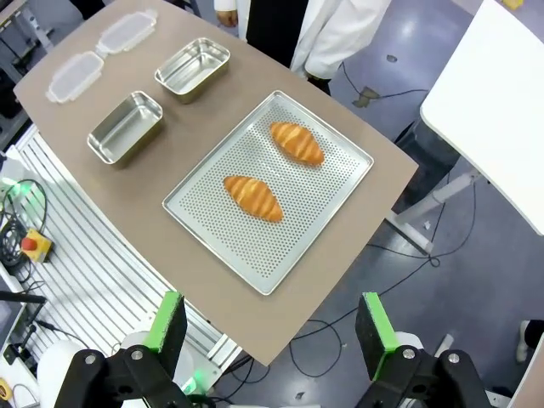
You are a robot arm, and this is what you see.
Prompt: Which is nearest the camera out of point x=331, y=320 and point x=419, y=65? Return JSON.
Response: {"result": "point x=331, y=320"}

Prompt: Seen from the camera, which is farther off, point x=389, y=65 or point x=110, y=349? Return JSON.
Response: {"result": "point x=389, y=65"}

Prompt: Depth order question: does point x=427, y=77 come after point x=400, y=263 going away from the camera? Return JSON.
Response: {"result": true}

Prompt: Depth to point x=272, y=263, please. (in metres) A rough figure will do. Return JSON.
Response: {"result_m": 0.6}

